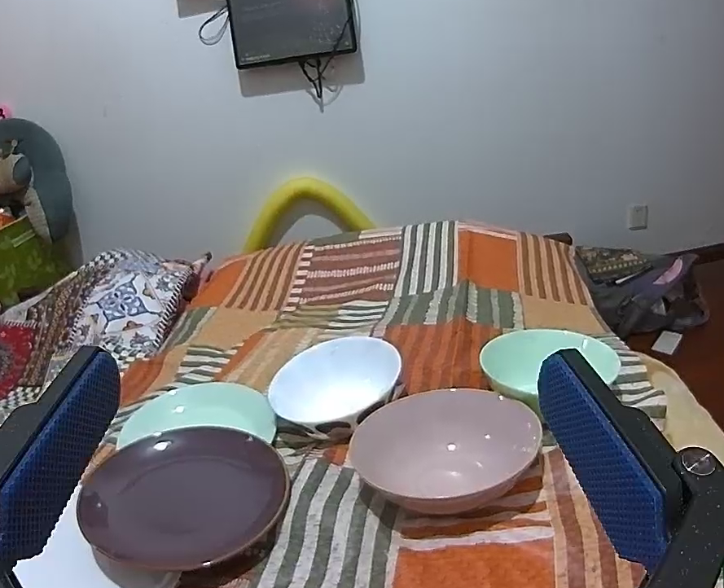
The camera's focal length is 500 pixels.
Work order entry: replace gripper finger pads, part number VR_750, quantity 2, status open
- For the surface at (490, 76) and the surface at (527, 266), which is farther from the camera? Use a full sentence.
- Of the two, the surface at (490, 76) and the surface at (527, 266), the farther is the surface at (490, 76).
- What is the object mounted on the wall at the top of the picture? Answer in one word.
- Screen
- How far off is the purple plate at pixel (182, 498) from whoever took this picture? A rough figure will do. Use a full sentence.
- The purple plate at pixel (182, 498) has a depth from the camera of 0.4 m.
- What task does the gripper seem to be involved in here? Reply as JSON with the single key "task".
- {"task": "handling or sorting dishes"}
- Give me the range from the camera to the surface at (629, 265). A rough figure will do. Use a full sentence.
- The surface at (629, 265) sits 1.5 m from the camera.
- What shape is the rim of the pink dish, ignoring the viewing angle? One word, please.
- Round
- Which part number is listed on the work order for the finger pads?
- Part number VR_750
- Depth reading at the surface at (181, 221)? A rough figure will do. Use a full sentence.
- Measured from the camera, the surface at (181, 221) is 1.7 m away.
